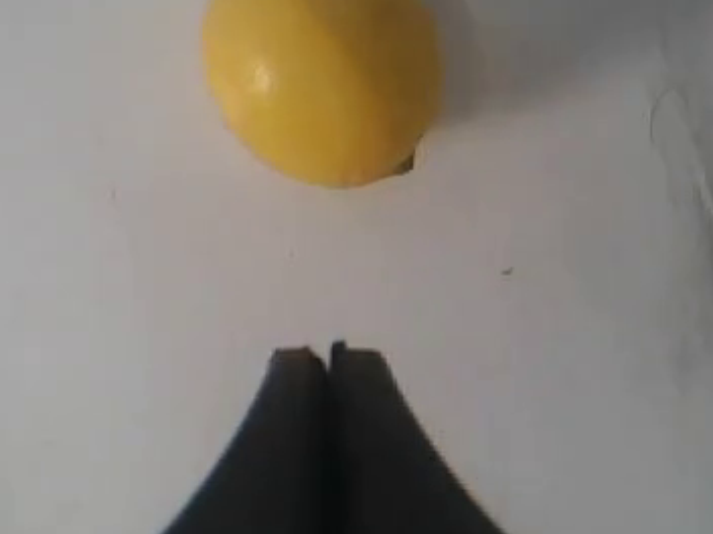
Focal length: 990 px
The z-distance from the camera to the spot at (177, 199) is 276 millimetres.
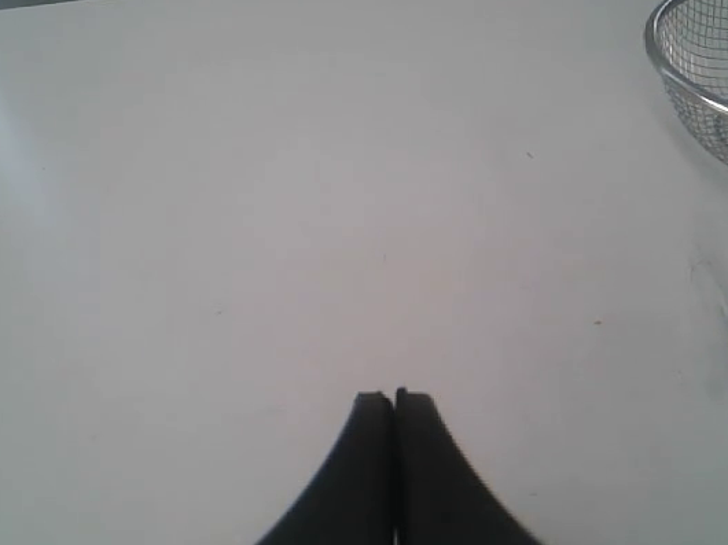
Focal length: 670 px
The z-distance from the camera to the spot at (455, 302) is 318 millimetres.
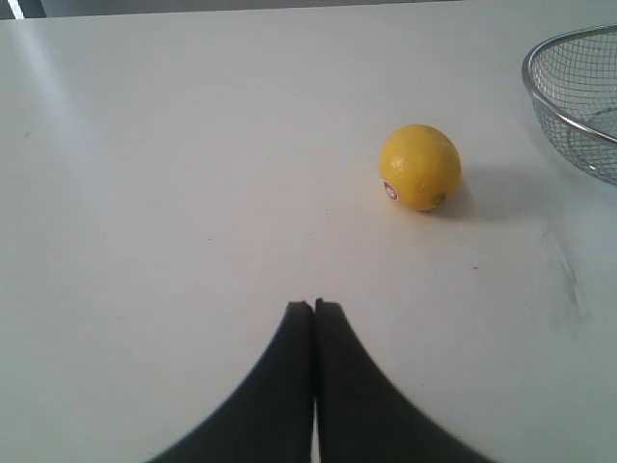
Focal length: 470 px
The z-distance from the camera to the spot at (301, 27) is 625 millimetres.
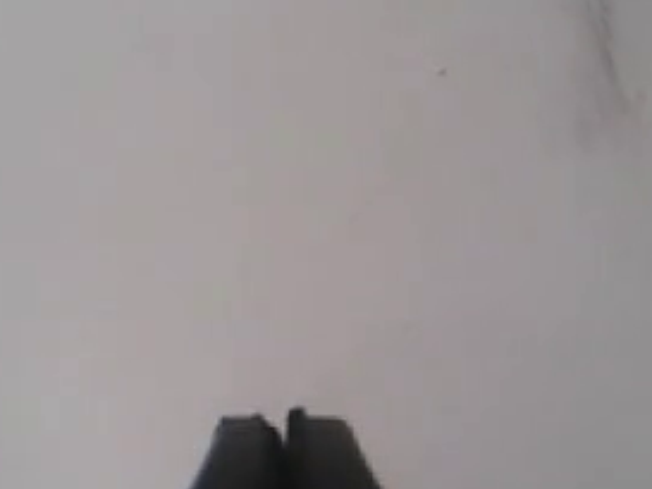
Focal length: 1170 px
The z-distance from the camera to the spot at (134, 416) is 410 millimetres.
